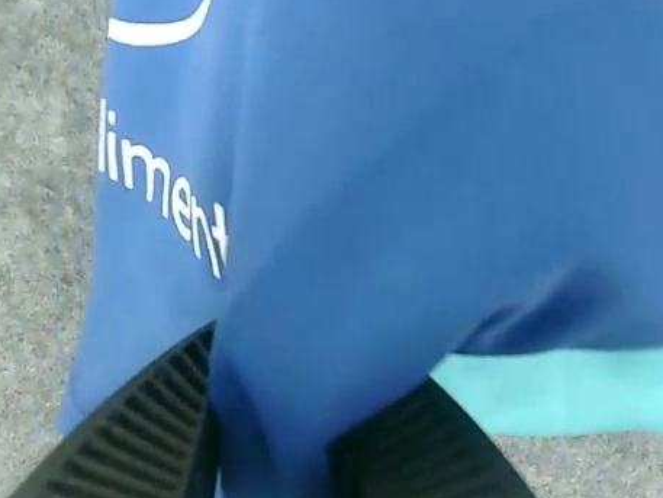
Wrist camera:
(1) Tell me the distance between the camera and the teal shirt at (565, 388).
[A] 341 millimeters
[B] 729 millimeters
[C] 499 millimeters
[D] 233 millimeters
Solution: D
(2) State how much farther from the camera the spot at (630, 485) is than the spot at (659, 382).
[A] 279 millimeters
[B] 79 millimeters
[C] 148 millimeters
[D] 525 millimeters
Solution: B
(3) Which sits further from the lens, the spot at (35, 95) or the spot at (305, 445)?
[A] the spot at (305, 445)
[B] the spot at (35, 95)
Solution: B
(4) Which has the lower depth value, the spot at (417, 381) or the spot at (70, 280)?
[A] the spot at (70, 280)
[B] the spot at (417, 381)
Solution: B
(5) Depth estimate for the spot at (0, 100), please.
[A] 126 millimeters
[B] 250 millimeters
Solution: B
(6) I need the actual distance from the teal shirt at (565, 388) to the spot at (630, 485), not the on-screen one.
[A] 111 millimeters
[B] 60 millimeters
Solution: A
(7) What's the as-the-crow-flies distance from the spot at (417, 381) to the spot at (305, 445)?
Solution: 21 millimeters
